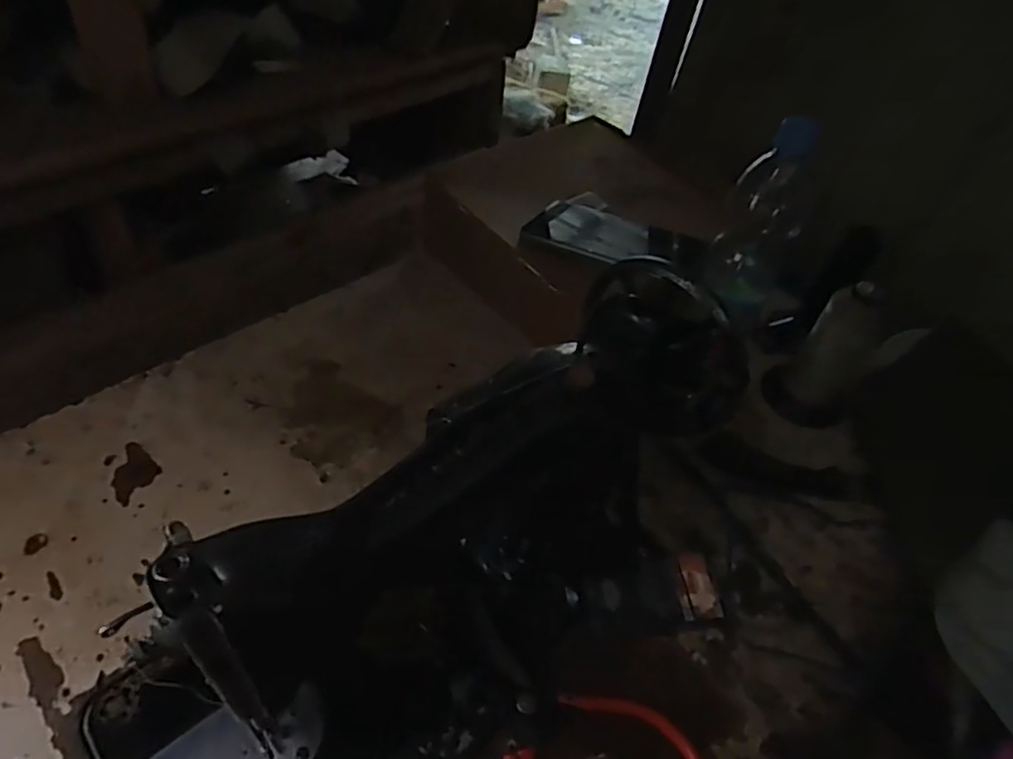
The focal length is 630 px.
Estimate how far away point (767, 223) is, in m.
0.516
